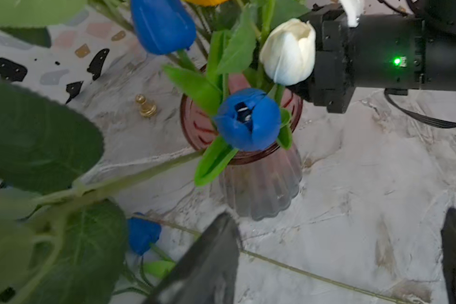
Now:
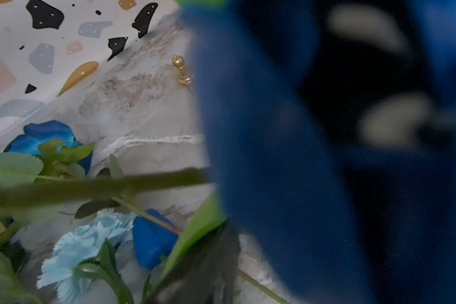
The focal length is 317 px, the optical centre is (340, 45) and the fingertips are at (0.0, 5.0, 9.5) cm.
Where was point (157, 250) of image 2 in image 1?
[148, 238]
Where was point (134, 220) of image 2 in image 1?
[129, 221]
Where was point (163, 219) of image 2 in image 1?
[147, 217]
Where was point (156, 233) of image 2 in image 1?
[144, 226]
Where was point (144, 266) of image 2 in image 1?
[137, 253]
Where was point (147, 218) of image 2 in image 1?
[136, 217]
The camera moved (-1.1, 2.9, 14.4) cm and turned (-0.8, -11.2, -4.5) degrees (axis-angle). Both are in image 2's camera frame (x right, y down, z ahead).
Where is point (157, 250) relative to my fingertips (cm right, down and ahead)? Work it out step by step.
Same point in image 1: (148, 238)
Lens distortion: small
Without the rotation = (148, 238) rotated by (0.8, 11.2, 4.5) degrees = (213, 203)
Disparity in x = 213 - 157 = 56 px
Pixels from centre = 213 - 340 = -127 px
Depth = (focal length * move right - pixels from centre * move ahead) / disparity = (317 * (-1.1) - (-127) * 14.4) / 56 = (-348.7 - (-1828.8)) / 56 = 1480.1 / 56 = 26.4 cm
Right of the camera: about -15.2 cm
Down from the camera: about 16.0 cm
Offset = (right, down, depth) - fingertips = (-15.2, 16.0, 26.4) - (0.0, 5.0, 9.5) = (-15.2, 11.0, 16.9) cm
Between the fingers? no
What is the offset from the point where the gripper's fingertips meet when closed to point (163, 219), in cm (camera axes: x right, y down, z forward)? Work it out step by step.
Same point in image 1: (147, 217)
Lens distortion: small
Without the rotation = (147, 217) rotated by (0.8, 11.2, 4.5) degrees = (214, 184)
Disparity in x = 214 - 163 = 51 px
Pixels from centre = 214 - 340 = -126 px
Depth = (focal length * move right - pixels from centre * move ahead) / disparity = (317 * (-1.1) - (-126) * 14.4) / 51 = (-348.7 - (-1814.4)) / 51 = 1465.7 / 51 = 28.7 cm
Right of the camera: about -16.0 cm
Down from the camera: about 14.8 cm
Offset = (right, down, depth) - fingertips = (-16.0, 14.8, 28.7) - (0.0, 5.0, 9.5) = (-16.0, 9.8, 19.2) cm
Between the fingers? no
